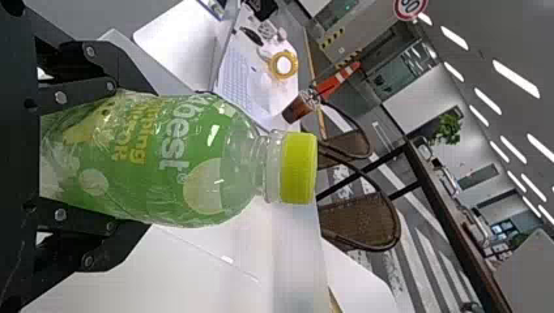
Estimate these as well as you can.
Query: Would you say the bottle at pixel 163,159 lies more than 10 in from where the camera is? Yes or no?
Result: No.
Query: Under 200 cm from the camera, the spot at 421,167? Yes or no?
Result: Yes.
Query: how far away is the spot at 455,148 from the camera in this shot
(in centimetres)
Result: 714.8 cm.
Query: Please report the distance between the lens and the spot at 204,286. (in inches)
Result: 11.9 in.
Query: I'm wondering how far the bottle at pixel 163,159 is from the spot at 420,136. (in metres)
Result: 8.357 m.
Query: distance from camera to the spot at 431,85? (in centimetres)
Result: 733.4 cm.
